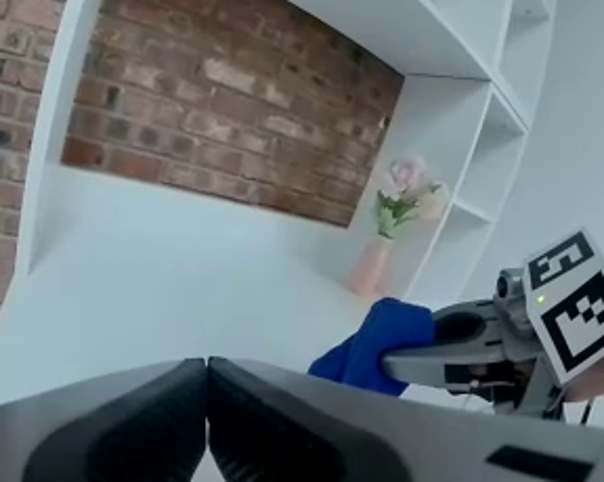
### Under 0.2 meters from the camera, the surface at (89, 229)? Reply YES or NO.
NO

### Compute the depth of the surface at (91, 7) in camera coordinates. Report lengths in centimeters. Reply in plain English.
The surface at (91, 7) is at a depth of 24.9 centimeters.

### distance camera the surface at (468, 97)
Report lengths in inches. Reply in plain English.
Relative to the camera, the surface at (468, 97) sits at a depth of 24.9 inches.

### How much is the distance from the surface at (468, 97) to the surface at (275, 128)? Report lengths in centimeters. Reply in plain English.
The distance from the surface at (468, 97) to the surface at (275, 128) is 42.6 centimeters.

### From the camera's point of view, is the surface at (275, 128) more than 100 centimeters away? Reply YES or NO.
NO

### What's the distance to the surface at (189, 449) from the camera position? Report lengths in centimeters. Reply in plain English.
In camera coordinates, the surface at (189, 449) has a depth of 9.7 centimeters.

